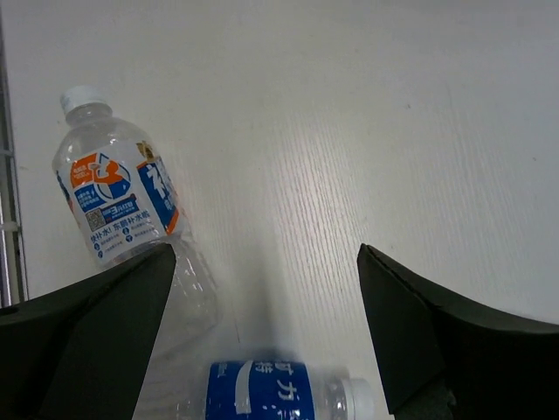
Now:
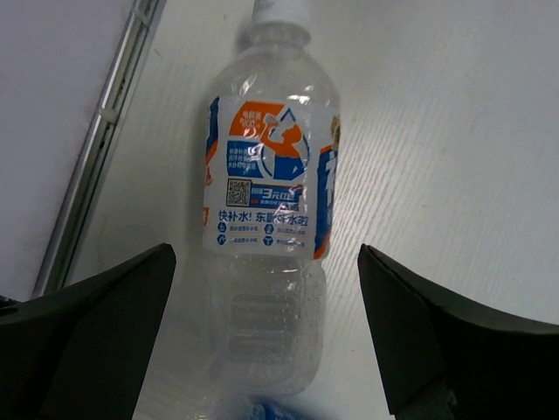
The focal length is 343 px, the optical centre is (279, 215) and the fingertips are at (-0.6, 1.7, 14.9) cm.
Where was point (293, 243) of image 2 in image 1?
[146, 231]
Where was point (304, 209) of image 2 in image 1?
[142, 207]
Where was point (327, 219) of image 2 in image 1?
[167, 206]
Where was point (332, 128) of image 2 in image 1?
[141, 151]
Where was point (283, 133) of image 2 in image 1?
[106, 169]
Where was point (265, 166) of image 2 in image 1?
[105, 194]
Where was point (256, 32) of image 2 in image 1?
[72, 120]
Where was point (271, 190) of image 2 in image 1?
[115, 207]
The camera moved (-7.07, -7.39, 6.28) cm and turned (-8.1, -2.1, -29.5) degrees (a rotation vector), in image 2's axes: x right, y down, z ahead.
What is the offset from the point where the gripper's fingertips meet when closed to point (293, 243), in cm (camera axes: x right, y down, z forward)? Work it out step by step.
Same point in image 1: (146, 231)
Lens distortion: small
Without the rotation = (146, 231) rotated by (8.1, 2.1, 29.5) degrees = (179, 120)
Shift in y = 120 - 243 = -123 px
Pixels from centre = 120 - 215 = -95 px
Depth = (focal length * move down - pixels from centre * move ahead) / shift = (343 * (-7.39) - (-95) * 6.28) / (-123) = (-2534.77 - (-596.6)) / (-123) = -1938.17 / (-123) = 15.8 cm
Right of the camera = (x - centre x) * depth / focal length = (293 - 279) * 15.8 / 343 = 0.6 cm
Down from the camera = (y - centre y) * depth / focal length = (243 - 215) * 15.8 / 343 = 1.3 cm
From the fingertips = (right, down, depth) - fingertips = (0.6, 1.3, 15.8) - (-0.6, 1.7, 14.9) = (1.2, -0.4, 0.9) cm
Between the fingers? maybe
